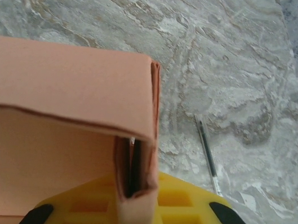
Q1. Is the gripper going to be short of the thin black pen at (207, 155) even after moving 30 centimeters in the direction it points?
A1. no

